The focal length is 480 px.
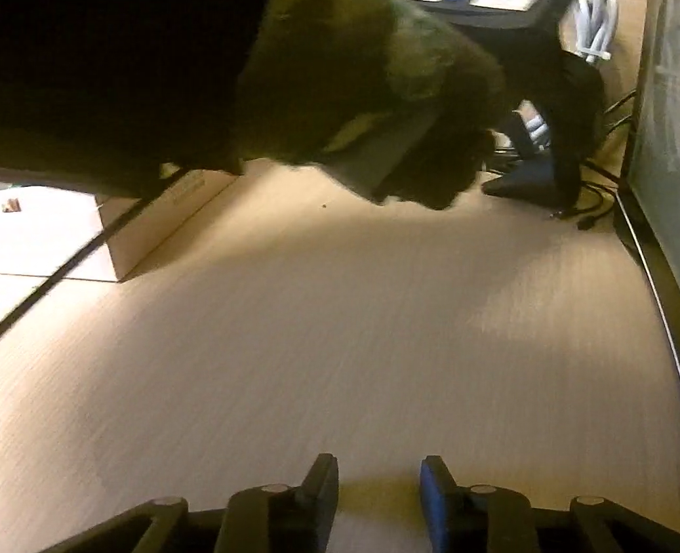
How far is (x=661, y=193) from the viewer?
25.4 centimetres

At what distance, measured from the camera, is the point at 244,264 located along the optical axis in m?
0.303

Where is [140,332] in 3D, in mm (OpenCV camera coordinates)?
(-108, 27, 248)

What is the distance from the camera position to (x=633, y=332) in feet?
0.768

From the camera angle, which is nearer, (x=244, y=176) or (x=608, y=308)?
(x=608, y=308)

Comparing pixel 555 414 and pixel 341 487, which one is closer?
pixel 341 487

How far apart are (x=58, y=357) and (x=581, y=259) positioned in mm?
326

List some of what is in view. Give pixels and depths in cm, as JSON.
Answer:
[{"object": "pink box", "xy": [43, 231], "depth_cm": 28.3}, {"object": "tabletop", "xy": [338, 334], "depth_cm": 24.0}]

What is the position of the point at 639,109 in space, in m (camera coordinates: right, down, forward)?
(0.219, -0.135, 0.304)

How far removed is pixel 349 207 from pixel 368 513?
0.253 metres

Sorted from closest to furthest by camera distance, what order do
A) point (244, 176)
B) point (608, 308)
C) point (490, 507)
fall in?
point (490, 507), point (608, 308), point (244, 176)

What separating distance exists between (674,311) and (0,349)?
370 mm

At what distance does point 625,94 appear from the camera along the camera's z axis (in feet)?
1.180

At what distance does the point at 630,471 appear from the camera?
0.519ft

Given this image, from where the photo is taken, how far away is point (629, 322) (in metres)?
0.243

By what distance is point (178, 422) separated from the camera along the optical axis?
7.56 inches

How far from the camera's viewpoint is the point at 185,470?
0.171 meters

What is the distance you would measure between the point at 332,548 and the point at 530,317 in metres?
0.163
